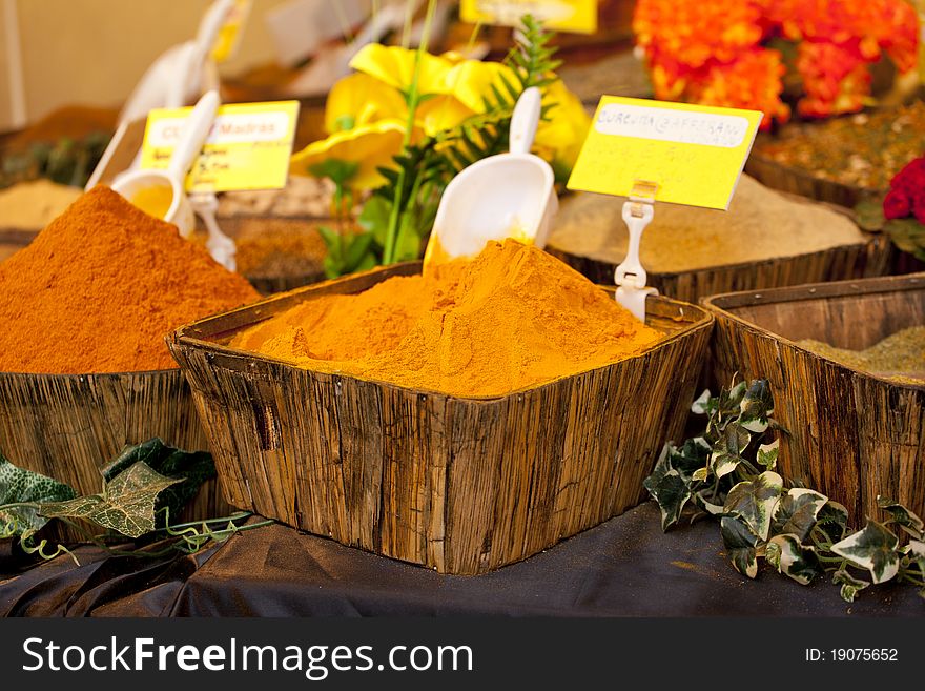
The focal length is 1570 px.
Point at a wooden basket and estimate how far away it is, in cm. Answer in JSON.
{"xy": [435, 440], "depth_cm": 89.4}
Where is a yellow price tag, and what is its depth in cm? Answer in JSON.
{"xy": [666, 150], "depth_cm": 106.4}
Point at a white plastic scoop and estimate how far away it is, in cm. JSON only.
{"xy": [497, 195], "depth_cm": 114.6}
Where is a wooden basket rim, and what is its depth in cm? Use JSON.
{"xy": [265, 359], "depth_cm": 93.5}
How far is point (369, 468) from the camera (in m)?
0.931
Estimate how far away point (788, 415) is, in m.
0.967
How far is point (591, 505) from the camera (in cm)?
97.9
